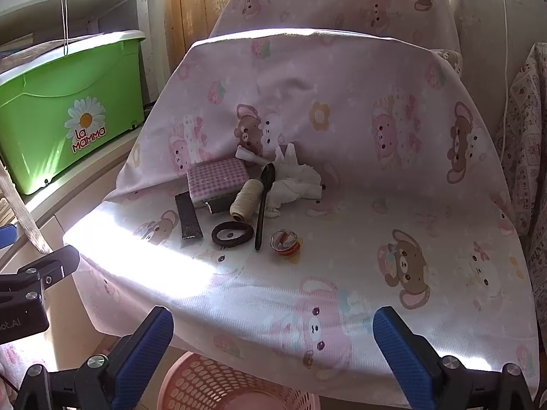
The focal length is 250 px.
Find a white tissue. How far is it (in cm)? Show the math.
Location: (295, 181)
Endpoints: (275, 179), (321, 187)
Span in pixels = sqrt((321 - 275)^2 + (187 - 179)^2) = 47 px
Physical span: about 5.6 cm
Distance = focal length * physical span / span in pixels = 250 * 5.6 / 47 = 29.8 cm
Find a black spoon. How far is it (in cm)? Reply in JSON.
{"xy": [268, 175], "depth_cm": 28.9}
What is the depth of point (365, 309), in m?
0.18
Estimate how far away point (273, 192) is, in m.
0.28
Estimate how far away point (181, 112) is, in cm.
29.3
